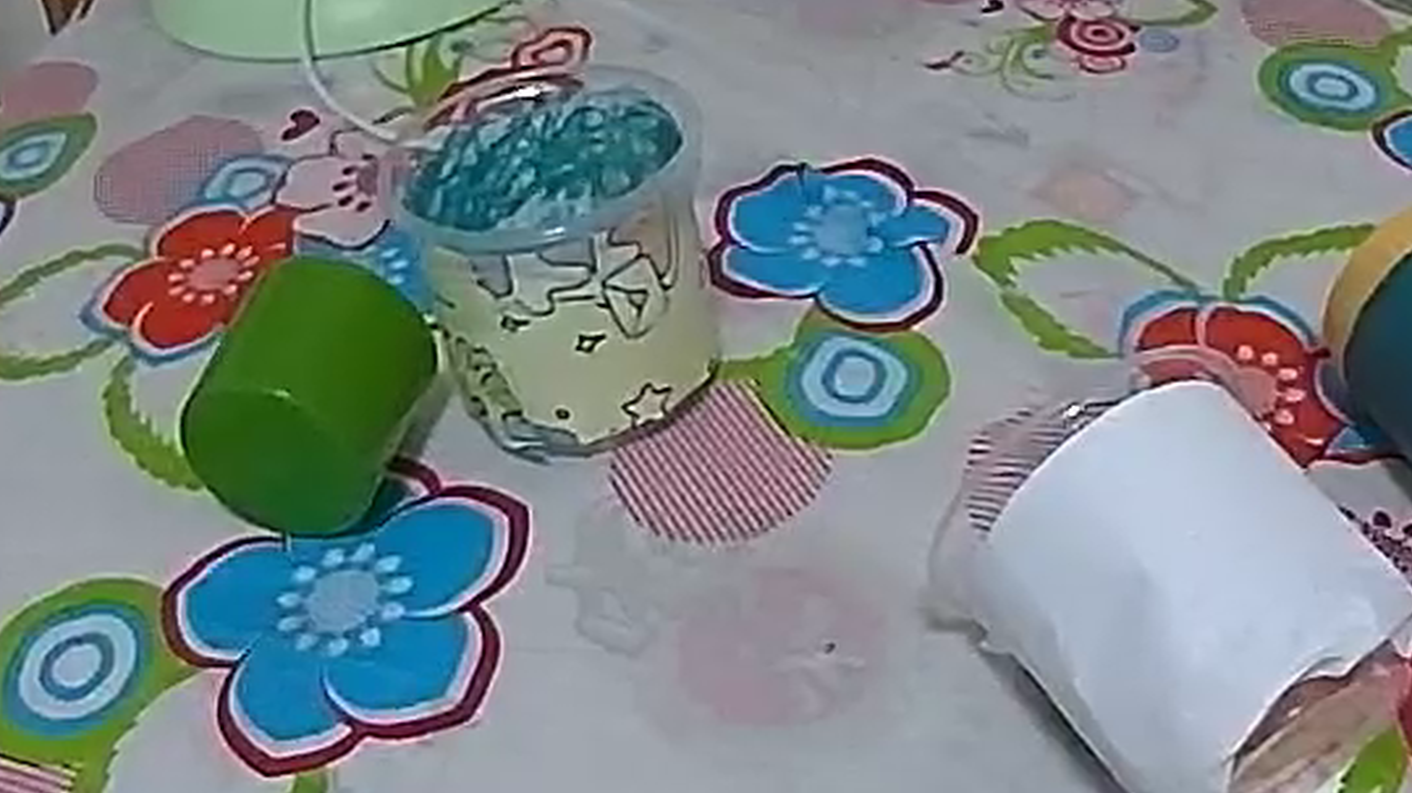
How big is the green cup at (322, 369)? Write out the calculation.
Actual size ≈ 6.7 cm
Edge pixels: (247, 520), (372, 270)
Size in the image = √((372 − 247)² + (520 − 270)²) = 280 px
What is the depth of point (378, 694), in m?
0.333
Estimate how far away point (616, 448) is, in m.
0.391
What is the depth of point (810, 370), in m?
0.412
